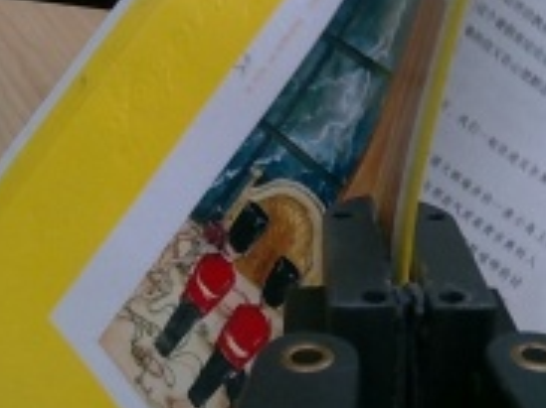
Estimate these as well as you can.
Prompt: Give me the range from the camera to pixel (120, 251). Answer in cm. No need to be exact.
Response: 17 cm, roughly.

Prompt: Pixel (329, 34) or pixel (437, 248): which one is nearer the camera?
Response: pixel (437, 248)

Prompt: Let me know the depth of pixel (46, 266). Answer in cm. No need to be exact.
Response: 17 cm from the camera.

Prompt: Does pixel (532, 361) appear closer to the camera than pixel (1, 382) in this picture? Yes or no?
Response: yes

Prompt: What's the depth of pixel (85, 281) in this frame (cm)? No need to be exact.
Response: Roughly 17 cm from the viewpoint.

Prompt: How far apart are pixel (120, 251) and pixel (46, 266) in real space, point to point (cm)? No need to be exact.
Response: My estimate is 2 cm.

